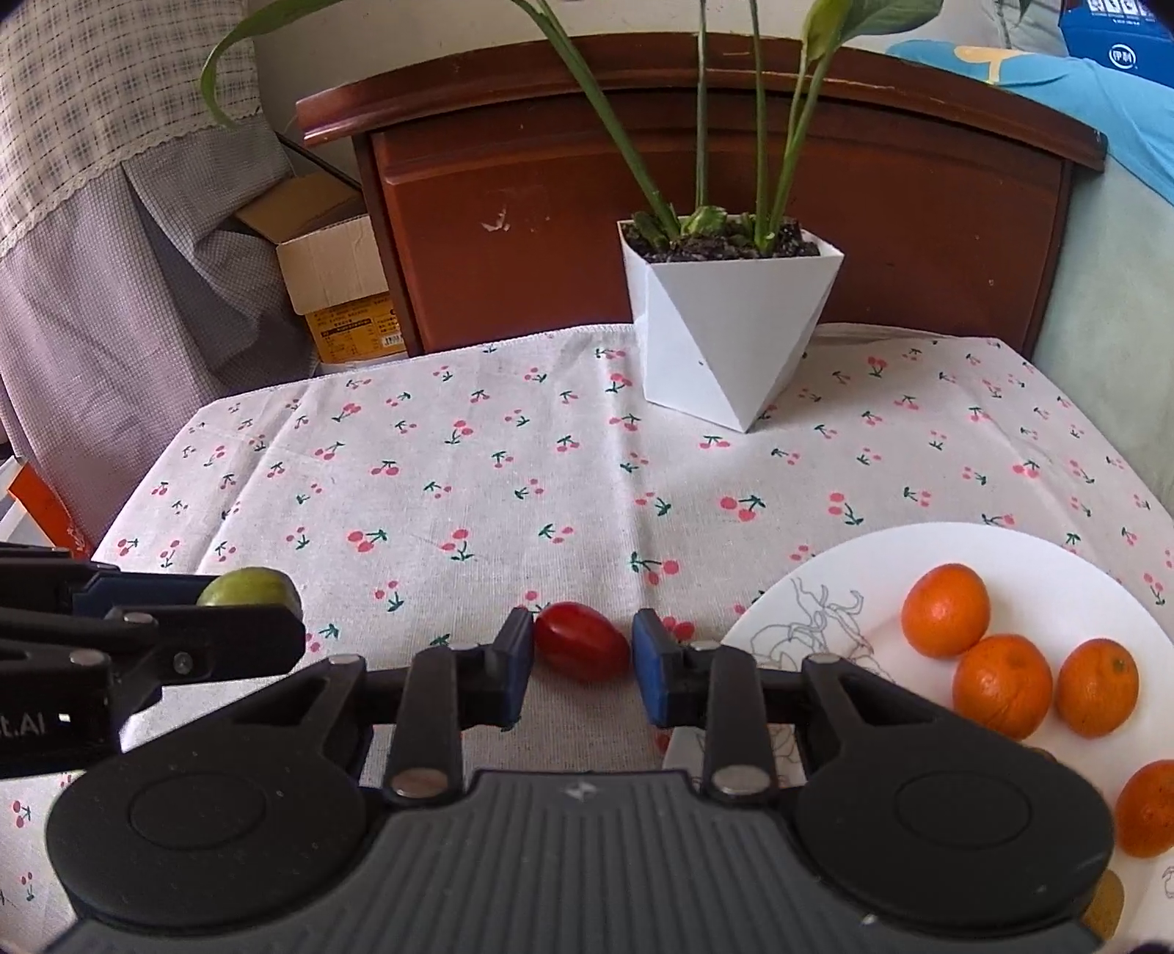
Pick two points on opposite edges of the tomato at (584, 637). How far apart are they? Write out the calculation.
Real span ≈ 2.0 cm
Endpoints: (566, 674), (597, 612)
Apparent span = √((597 - 566)² + (674 - 612)²) = 69 px
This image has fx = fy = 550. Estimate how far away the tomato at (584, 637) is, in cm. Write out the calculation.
Distance from the camera = focal length · real span / apparent span = 550 · 2.0 / 69 = 15.9 cm
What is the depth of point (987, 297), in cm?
27.4
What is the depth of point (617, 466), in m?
0.229
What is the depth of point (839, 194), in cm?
24.5
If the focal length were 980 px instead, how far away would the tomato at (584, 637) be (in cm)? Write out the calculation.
Distance from the camera = focal length · real span / apparent span = 980 · 2.0 / 69 = 28.4 cm
